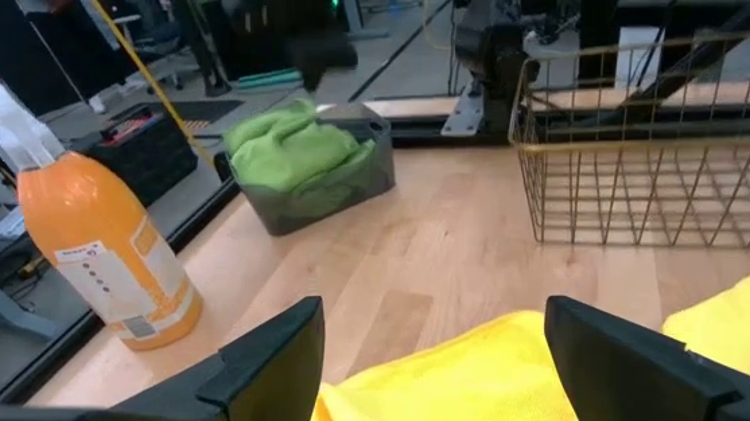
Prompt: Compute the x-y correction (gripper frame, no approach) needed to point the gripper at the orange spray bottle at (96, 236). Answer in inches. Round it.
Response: 10 in left and 2 in down

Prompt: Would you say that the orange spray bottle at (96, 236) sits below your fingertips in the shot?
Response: no

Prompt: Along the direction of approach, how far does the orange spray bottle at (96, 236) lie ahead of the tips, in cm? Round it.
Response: 24 cm

